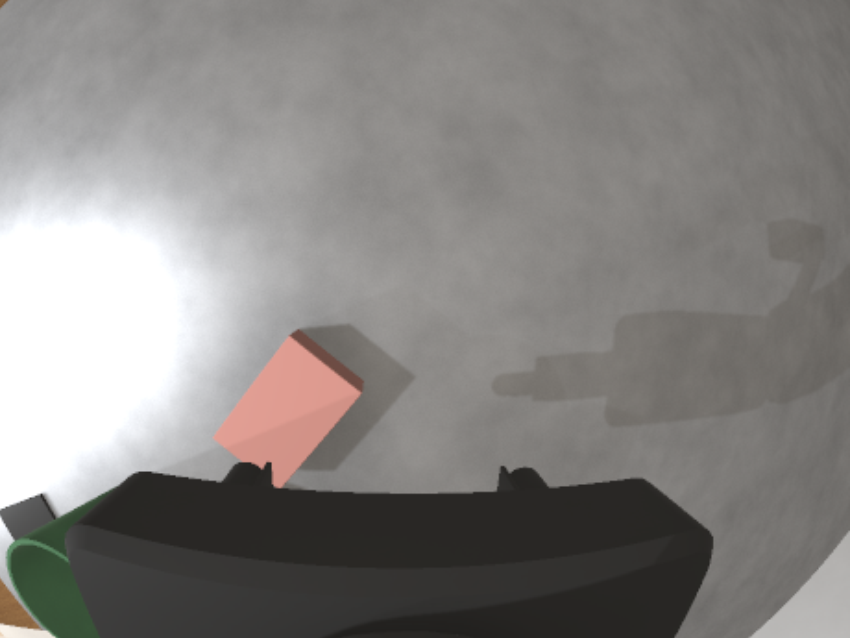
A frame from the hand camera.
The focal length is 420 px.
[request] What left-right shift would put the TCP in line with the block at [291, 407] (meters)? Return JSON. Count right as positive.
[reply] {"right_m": -0.045}
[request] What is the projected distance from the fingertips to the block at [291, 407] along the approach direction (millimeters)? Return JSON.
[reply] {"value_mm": 69}
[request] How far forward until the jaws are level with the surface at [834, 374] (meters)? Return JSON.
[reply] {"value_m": 0.097}
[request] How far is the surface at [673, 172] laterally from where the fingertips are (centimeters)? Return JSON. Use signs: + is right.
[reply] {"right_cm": 18.7}
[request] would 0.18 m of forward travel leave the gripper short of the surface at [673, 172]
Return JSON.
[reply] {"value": false}
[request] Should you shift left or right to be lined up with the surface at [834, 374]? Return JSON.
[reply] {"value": "right"}
